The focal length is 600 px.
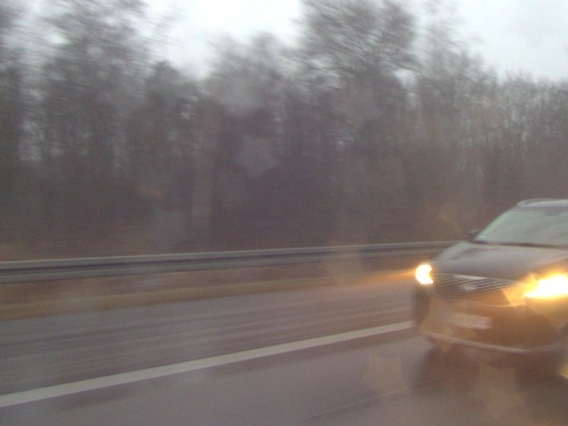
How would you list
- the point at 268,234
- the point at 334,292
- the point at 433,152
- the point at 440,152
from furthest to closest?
the point at 440,152, the point at 433,152, the point at 268,234, the point at 334,292

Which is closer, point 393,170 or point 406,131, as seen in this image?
point 406,131

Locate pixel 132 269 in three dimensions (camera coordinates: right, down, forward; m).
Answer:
(-2.56, 0.92, 10.09)

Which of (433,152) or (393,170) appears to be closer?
(433,152)

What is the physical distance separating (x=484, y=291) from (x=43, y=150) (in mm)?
58113

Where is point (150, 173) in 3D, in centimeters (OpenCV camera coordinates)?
(-1061, -299, 4723)

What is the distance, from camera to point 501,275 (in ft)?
18.9

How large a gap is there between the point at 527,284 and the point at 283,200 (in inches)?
560

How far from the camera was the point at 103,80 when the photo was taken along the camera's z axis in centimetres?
5215

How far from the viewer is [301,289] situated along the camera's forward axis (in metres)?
12.0

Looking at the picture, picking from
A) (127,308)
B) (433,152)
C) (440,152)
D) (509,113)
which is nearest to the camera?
(127,308)

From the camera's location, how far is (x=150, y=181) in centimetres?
4739

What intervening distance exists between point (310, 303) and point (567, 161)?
154ft

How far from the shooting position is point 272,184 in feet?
65.2

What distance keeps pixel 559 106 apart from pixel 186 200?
102ft

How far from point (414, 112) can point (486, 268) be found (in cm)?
4165

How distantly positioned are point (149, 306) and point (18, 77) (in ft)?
182

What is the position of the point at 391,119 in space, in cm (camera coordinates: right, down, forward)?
(859, -717, 4825)

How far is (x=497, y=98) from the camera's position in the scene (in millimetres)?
75697

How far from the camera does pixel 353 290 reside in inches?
453

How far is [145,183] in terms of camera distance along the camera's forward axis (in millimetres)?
47069

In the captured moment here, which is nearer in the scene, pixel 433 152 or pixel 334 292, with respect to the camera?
pixel 334 292

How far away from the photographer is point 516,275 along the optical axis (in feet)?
18.7
